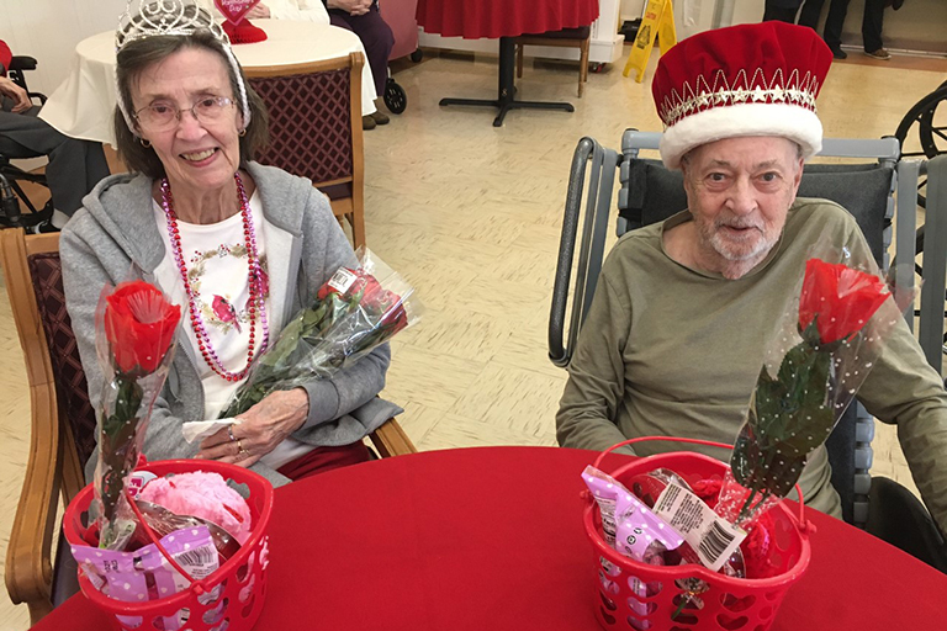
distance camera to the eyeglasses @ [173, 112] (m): 1.62
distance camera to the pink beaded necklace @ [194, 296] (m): 1.67
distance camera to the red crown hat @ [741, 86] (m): 1.54
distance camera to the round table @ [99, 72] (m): 2.87
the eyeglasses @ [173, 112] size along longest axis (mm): 139
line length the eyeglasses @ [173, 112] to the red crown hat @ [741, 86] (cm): 80
